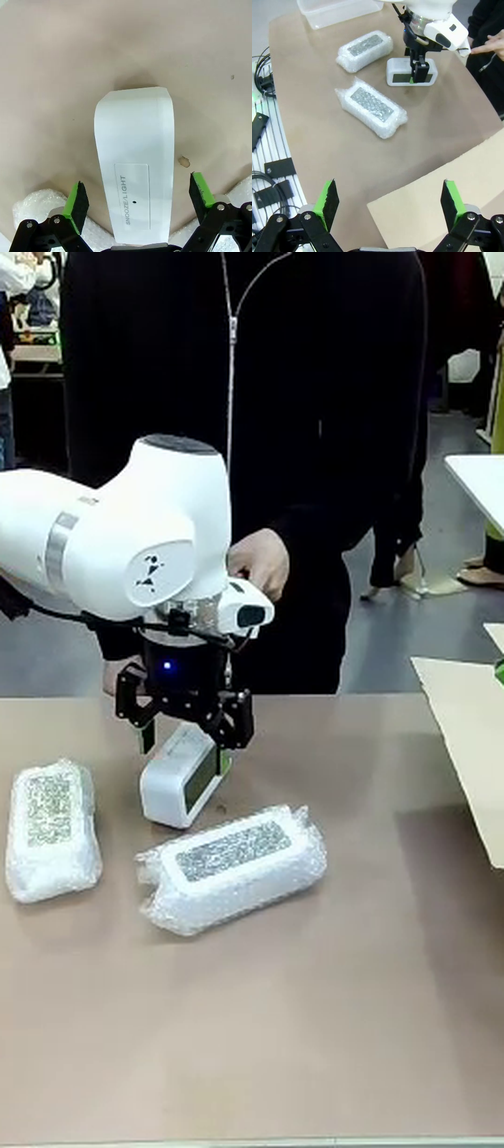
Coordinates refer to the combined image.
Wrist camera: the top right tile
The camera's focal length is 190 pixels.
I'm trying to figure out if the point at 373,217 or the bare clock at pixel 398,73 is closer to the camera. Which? It looks like the point at 373,217 is nearer.
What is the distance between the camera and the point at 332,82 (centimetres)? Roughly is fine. Close to 54 centimetres.
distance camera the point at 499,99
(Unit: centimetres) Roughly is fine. Maybe 62 centimetres.
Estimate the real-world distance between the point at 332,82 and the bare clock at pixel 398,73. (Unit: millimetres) My estimate is 196 millimetres.
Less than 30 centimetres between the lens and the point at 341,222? No
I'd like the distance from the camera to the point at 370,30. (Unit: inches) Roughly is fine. About 24 inches.
